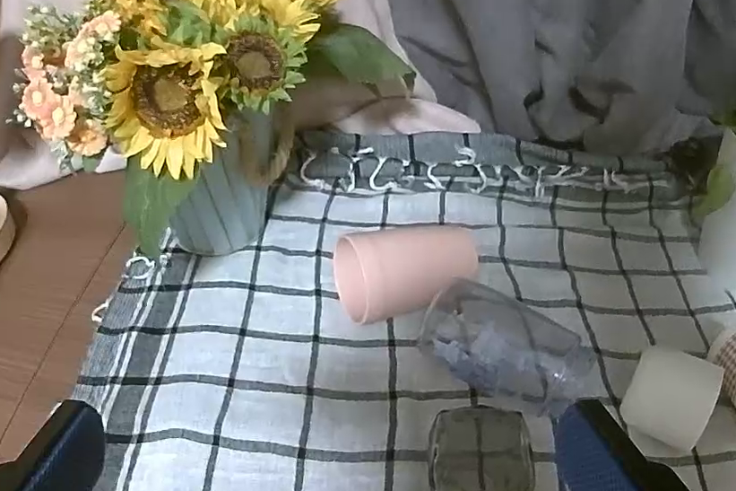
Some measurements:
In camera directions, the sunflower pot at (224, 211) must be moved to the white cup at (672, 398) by 33.1 centimeters to the right, 13.6 centimeters down and 17.5 centimeters back.
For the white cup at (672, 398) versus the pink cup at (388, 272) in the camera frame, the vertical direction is down.
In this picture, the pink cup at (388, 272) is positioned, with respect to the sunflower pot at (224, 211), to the right.
